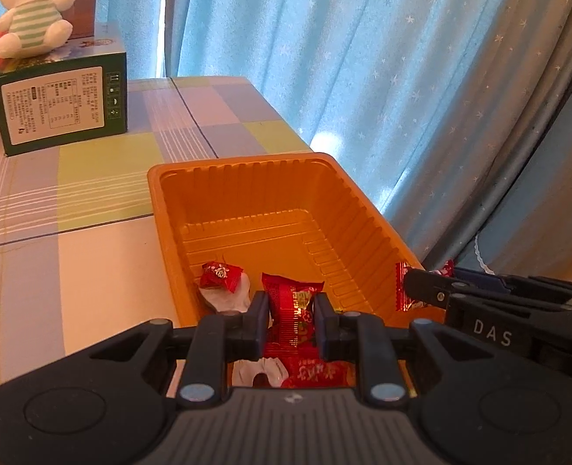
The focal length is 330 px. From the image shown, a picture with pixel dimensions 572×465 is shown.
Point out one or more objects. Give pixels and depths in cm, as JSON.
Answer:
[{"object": "red foil snack packet", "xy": [293, 307], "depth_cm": 14.6}, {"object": "pastel checked table", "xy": [83, 189], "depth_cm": 33.7}]

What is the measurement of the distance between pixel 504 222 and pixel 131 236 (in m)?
1.160

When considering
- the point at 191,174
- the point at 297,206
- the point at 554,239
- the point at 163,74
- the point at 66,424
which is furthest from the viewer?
the point at 554,239

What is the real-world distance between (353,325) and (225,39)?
747 millimetres

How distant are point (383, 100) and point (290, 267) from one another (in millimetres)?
678

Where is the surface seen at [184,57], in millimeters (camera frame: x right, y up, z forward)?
(-234, 399, 647)

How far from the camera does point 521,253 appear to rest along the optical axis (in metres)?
0.937

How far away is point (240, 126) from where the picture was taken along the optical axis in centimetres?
51.2

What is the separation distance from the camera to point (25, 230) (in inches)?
10.80

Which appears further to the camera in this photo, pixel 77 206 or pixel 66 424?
pixel 77 206

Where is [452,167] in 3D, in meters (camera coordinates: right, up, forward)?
(0.609, 0.233, 1.069)

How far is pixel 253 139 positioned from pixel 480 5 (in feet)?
2.326

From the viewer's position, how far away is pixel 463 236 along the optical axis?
1.181 meters

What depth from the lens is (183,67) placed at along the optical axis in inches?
26.12

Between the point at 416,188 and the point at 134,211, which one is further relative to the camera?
the point at 416,188

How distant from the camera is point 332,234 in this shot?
36.9cm

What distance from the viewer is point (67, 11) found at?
1.014 ft

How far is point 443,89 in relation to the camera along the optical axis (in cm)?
76.4
